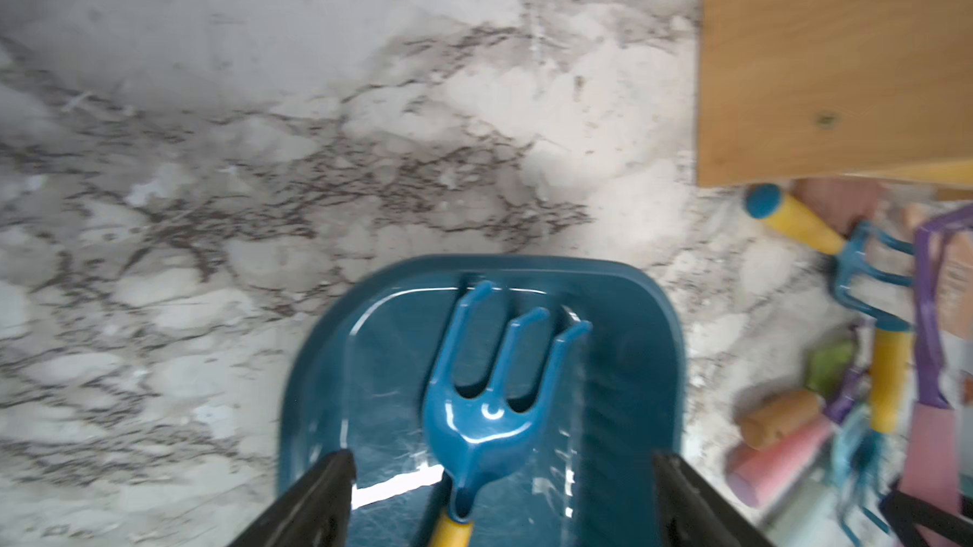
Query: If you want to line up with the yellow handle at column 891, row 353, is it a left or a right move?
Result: Right
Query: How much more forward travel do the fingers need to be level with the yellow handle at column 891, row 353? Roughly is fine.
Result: 19 cm
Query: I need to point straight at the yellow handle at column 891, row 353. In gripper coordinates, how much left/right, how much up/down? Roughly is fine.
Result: 34 cm right and 12 cm down
